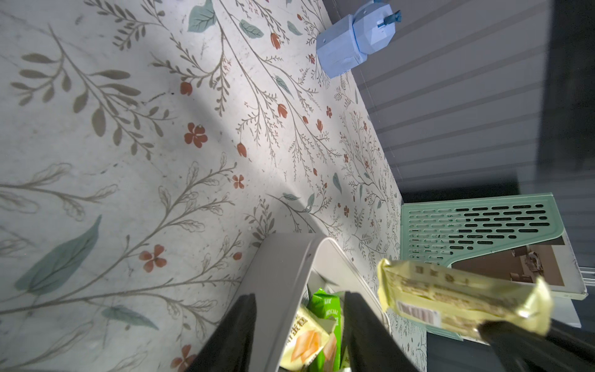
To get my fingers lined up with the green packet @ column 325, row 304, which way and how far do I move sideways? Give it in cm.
The side-to-side move that centers the gripper on the green packet @ column 325, row 304 is 2.8 centimetres to the right.
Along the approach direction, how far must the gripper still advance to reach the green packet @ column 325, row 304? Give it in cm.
The forward offset of the green packet @ column 325, row 304 from the gripper's fingertips along the approach axis is 7.2 centimetres.
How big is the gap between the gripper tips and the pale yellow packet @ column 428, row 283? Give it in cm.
The gap between the jaw tips and the pale yellow packet @ column 428, row 283 is about 9.0 centimetres.
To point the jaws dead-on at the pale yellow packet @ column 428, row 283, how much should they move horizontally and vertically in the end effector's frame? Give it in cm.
The alignment correction needed for the pale yellow packet @ column 428, row 283 in the gripper's own frame is 8.3 centimetres to the right and 2.2 centimetres down.
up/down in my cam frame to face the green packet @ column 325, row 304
In my own camera frame, to point at the green packet @ column 325, row 304 I have to go down.
